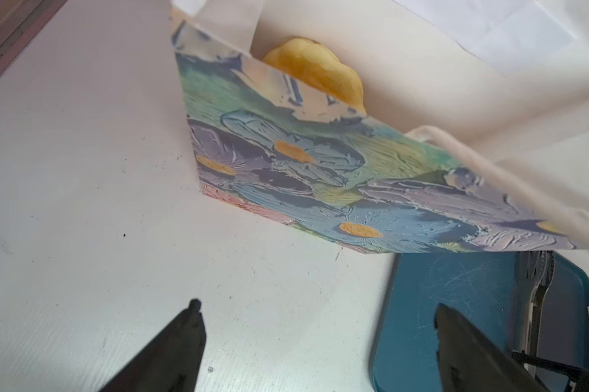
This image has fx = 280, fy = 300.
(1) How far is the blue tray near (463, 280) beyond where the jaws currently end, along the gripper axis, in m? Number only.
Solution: 0.219
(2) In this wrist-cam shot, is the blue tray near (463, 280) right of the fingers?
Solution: Yes
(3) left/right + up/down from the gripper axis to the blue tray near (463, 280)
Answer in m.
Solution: 0.202 right; 0.220 down
